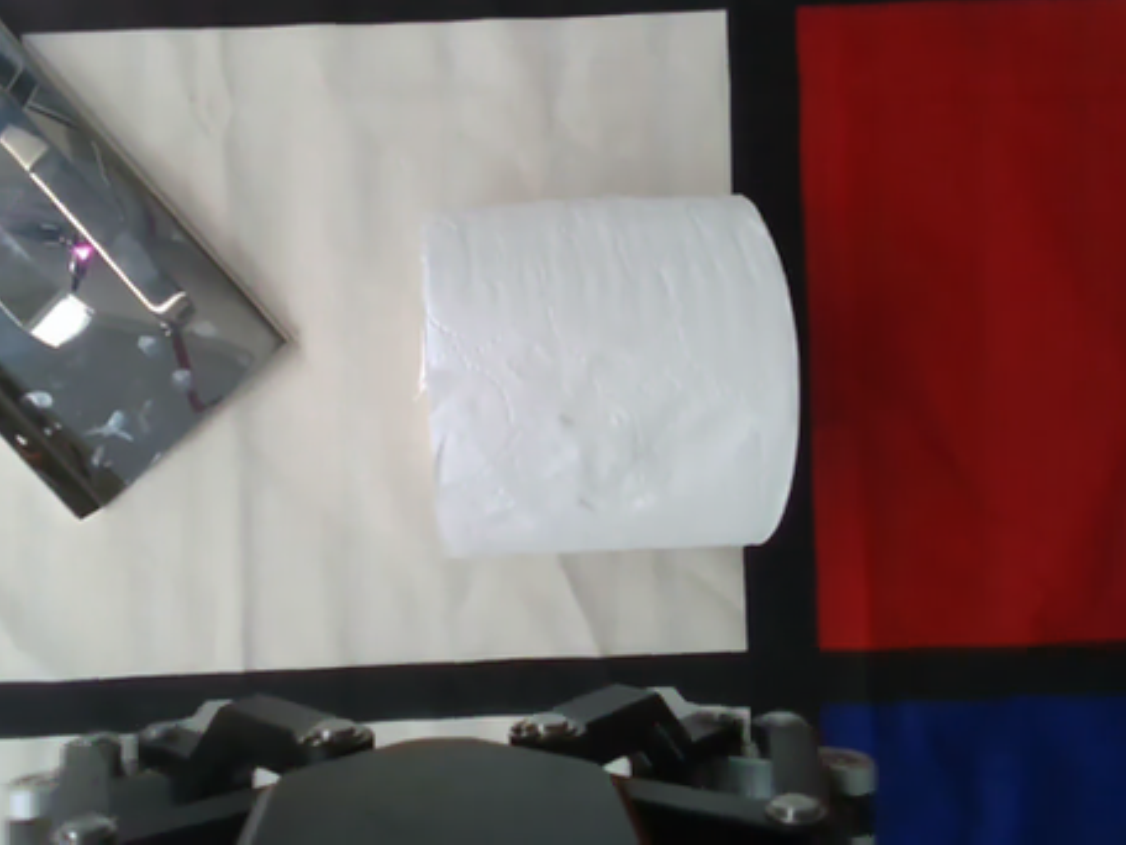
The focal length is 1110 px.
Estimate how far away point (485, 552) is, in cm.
35.6
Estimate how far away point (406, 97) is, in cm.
42.9
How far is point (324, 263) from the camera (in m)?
0.429
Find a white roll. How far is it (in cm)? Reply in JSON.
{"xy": [606, 379], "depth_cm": 32.3}
